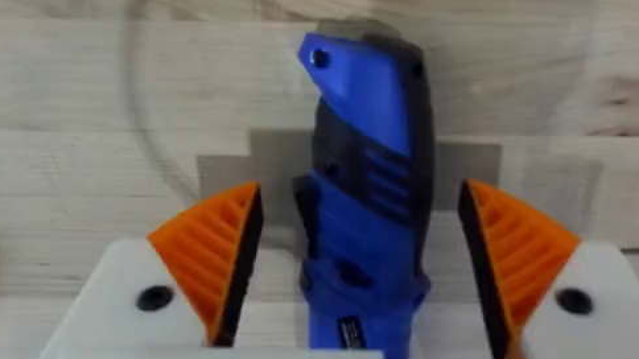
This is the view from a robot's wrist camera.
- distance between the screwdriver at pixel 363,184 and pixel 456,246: 8 centimeters
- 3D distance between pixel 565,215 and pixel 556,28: 9 centimeters
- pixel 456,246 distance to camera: 23 centimeters
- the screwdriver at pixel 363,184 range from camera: 17 centimeters
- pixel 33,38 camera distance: 20 centimeters
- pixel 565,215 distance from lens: 22 centimeters
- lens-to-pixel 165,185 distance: 22 centimeters
